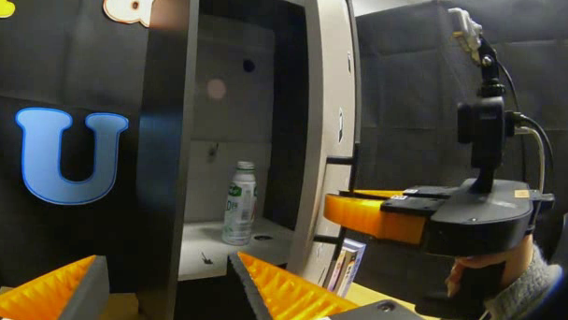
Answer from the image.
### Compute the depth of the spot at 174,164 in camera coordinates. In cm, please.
40.1 cm

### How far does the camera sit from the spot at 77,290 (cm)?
9.4 cm

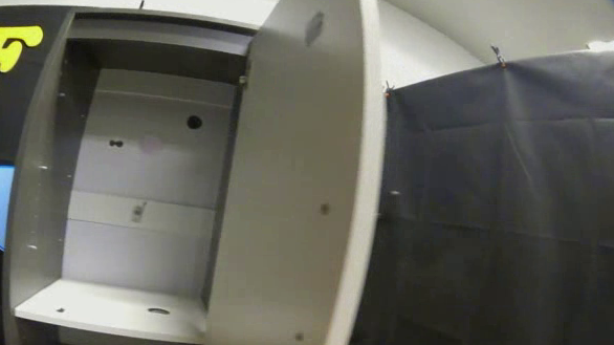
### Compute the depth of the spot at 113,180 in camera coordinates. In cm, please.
72.2 cm

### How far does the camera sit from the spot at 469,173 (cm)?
104.4 cm

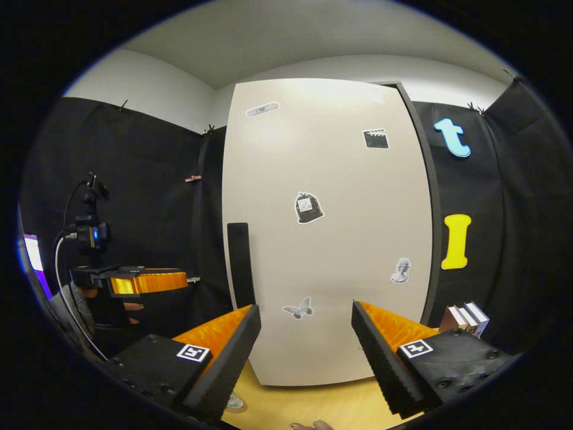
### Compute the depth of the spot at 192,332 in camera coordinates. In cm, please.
8.7 cm

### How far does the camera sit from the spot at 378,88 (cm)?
31.7 cm

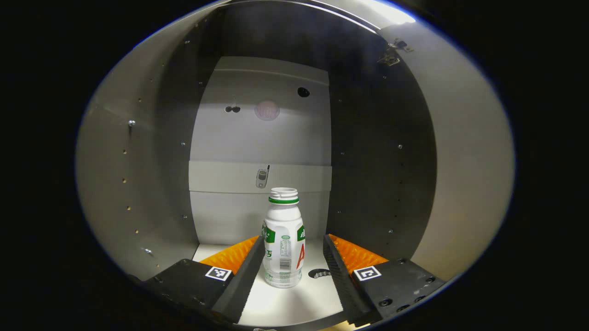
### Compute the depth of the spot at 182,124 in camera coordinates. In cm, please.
21.1 cm

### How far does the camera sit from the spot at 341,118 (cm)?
33.5 cm

